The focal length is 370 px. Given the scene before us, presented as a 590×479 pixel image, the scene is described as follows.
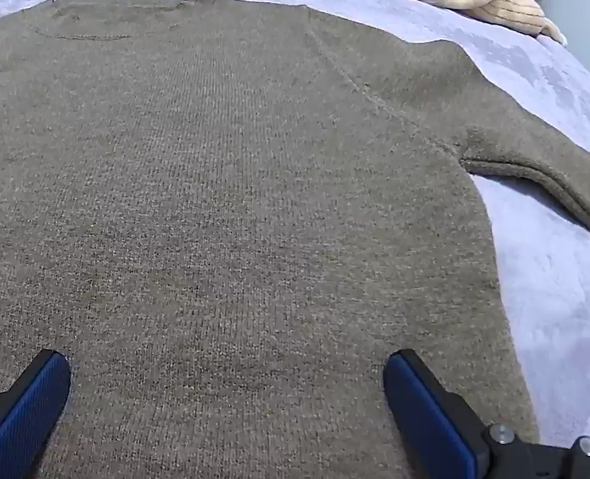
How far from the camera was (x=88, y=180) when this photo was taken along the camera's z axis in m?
0.13

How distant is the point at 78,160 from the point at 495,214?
0.19 meters

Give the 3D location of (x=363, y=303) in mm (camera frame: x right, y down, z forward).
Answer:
(21, 19, 111)

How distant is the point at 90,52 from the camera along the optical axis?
7.78 inches

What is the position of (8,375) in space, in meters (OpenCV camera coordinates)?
(-0.076, 0.038, 0.074)

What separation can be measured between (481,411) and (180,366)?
0.286 feet

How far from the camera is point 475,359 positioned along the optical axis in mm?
103

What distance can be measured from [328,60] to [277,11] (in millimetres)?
88

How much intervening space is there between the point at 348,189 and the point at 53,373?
11.9cm

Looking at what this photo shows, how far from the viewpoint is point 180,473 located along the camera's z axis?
71mm

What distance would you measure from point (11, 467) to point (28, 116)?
168 mm

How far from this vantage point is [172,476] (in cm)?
7.0

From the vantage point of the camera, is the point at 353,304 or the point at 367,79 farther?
the point at 367,79

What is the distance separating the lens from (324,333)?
10.3cm

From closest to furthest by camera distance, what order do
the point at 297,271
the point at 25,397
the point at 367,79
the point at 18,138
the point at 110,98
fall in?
the point at 25,397
the point at 297,271
the point at 18,138
the point at 110,98
the point at 367,79

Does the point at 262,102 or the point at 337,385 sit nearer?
the point at 337,385

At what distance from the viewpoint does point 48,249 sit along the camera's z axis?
104 mm

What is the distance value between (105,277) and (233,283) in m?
0.04

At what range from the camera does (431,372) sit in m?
0.09

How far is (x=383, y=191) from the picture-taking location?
147mm

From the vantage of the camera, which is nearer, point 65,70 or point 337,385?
point 337,385

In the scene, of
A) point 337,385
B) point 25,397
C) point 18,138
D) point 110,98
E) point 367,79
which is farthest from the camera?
point 367,79

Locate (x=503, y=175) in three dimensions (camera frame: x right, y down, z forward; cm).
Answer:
(11.7, -3.5, 18.1)
